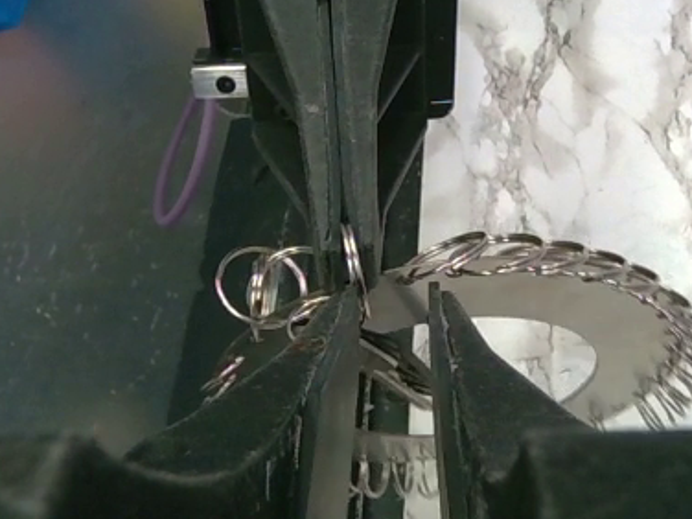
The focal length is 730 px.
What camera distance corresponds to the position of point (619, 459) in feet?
0.108

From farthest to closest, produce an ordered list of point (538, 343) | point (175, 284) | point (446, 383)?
point (175, 284) → point (538, 343) → point (446, 383)

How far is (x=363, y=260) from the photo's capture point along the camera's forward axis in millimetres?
155

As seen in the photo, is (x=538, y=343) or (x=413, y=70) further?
(x=538, y=343)

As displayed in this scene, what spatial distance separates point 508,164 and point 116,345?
0.286 metres

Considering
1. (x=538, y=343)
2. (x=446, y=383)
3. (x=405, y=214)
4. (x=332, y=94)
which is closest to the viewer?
(x=446, y=383)

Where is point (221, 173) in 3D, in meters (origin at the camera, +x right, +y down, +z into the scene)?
(-0.090, -0.064, 0.541)

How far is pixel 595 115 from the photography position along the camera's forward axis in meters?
0.443

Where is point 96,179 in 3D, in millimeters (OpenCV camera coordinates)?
(-197, -65, 594)

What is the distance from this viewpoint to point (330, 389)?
10.2 cm

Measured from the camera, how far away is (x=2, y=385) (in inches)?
20.79

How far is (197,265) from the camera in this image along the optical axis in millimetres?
508

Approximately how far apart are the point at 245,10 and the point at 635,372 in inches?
5.61

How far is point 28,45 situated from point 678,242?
0.639 m

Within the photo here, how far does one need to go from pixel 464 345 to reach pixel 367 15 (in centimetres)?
8.4

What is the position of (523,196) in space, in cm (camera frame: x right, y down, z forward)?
(11.0, -3.9, 43.6)

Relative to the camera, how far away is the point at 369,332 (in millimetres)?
172

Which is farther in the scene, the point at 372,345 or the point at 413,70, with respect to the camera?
the point at 413,70

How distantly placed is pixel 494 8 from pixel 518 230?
0.637ft

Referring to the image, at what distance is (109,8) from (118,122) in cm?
16.1

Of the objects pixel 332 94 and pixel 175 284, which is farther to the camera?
pixel 175 284

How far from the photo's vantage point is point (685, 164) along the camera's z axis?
40.3 cm

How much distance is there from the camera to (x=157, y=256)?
52.8cm
